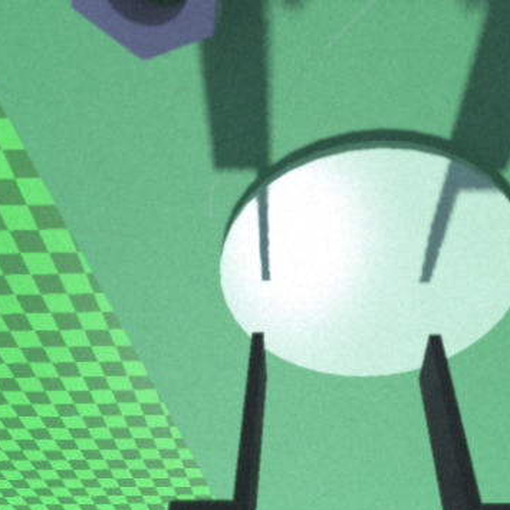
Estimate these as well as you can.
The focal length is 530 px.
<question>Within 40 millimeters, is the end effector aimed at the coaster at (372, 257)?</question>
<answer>yes</answer>
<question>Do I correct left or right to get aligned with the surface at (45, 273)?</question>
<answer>left</answer>
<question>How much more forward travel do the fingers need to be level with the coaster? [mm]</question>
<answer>22</answer>
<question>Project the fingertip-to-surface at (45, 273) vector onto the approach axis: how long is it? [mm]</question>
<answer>28</answer>
